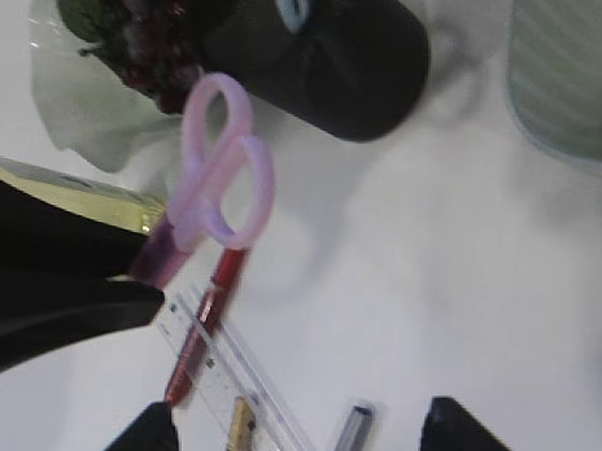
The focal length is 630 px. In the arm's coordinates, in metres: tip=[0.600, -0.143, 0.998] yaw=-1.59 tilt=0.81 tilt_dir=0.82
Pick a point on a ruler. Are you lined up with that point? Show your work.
Ruler: pixel (253, 412)
Going straight down, the gripper lands at: (571, 369)
Offset right in the image ≈ -0.191 m
Offset up in the image ≈ -0.033 m
Image right, in the arm's axes = (cos(yaw), sin(yaw)) = (cos(-1.59), sin(-1.59)) = (-0.019, -1.000)
Image up, in the arm's axes = (-sin(yaw), cos(yaw)) = (1.000, -0.019)
Move = offset right · image right + offset up · image up = -0.191 · (-0.019, -1.000) + (-0.033) · (1.000, -0.019) = (-0.029, 0.192) m
Goal = tip + move = (0.600, -0.143) + (-0.029, 0.192) = (0.571, 0.049) m
Length of the move = √((-0.029)² + 0.192²) = 0.194 m
Lined up (within 0.02 m)? 0.194 ≥ 0.02, so no
